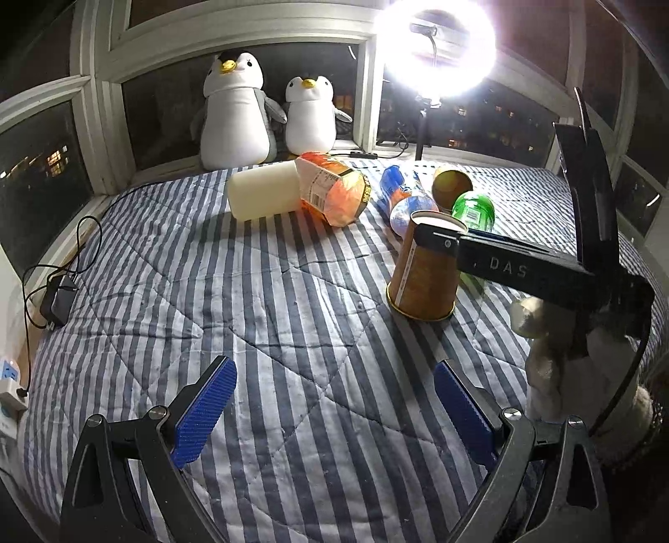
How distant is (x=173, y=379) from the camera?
17.7 centimetres

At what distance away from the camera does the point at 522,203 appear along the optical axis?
1.518 ft

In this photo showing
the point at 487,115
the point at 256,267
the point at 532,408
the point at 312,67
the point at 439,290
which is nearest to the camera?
the point at 532,408

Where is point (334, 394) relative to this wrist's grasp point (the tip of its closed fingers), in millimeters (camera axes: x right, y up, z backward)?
(-1, -48, -52)

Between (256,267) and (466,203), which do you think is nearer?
(256,267)

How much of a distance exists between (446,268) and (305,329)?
5.13 inches

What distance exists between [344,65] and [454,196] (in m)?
0.448

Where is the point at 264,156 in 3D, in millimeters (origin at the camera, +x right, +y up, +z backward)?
(-157, 283, -498)

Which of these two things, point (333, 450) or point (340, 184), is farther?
point (340, 184)

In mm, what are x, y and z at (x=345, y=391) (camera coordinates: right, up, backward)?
(8, -81, -185)

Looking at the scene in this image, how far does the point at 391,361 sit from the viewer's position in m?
0.204

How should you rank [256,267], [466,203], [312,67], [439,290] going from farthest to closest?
[312,67], [466,203], [256,267], [439,290]

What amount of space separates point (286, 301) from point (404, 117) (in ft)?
1.971

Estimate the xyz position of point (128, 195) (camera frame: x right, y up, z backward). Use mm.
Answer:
(-471, 203, -414)

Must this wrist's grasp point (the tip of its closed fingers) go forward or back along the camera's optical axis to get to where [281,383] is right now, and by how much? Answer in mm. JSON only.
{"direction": "forward", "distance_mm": 56}

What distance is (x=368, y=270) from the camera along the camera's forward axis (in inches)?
11.08

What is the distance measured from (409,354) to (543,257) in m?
0.141

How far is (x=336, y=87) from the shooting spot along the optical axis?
0.515m

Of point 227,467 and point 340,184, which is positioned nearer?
point 227,467

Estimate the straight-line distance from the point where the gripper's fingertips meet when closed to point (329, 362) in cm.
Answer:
7.6

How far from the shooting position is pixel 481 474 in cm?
13.2

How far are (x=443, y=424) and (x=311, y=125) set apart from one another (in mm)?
576

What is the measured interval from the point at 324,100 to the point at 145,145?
50.6 centimetres

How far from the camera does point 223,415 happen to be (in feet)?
0.534

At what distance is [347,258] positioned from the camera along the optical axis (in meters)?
0.293

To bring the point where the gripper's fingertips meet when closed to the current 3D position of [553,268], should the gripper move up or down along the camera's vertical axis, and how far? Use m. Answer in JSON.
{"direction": "up", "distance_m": 0.042}

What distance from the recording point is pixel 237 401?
6.78 inches
